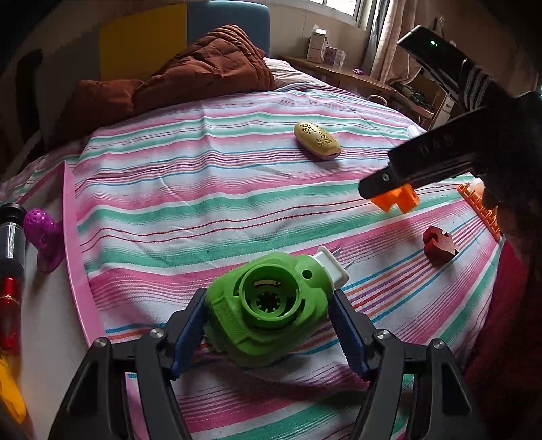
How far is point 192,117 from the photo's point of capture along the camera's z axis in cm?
27.3

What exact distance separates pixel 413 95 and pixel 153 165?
1783mm

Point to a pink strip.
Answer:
(76,257)

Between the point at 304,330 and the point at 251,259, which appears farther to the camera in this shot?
the point at 251,259

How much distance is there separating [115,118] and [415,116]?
212.0cm

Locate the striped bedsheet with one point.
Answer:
(190, 190)

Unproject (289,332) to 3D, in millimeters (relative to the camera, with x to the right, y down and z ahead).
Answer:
(9, 42, 86)

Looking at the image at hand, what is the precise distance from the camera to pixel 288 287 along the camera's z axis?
97 mm

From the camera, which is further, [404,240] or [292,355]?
[404,240]

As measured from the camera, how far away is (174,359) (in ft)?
0.200

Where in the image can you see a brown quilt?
[190, 74]

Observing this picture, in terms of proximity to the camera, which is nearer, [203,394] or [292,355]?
[203,394]

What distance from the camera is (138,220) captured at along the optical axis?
0.150m

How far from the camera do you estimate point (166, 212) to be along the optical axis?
15.9 cm

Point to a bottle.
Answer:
(12,237)

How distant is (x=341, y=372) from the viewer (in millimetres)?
101

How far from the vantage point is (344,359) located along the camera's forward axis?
0.106 metres

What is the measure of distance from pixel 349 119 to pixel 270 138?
209mm

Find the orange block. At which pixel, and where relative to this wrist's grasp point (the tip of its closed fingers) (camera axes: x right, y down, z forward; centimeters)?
(400, 201), offset (12.6, -6.9, 3.9)

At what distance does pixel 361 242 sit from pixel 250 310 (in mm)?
123

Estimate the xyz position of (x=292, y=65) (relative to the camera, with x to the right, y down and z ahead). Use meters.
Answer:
(0.123, -0.920, 0.830)

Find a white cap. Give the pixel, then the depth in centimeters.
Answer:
[331, 267], 11.8 centimeters

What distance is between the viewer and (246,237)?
155mm
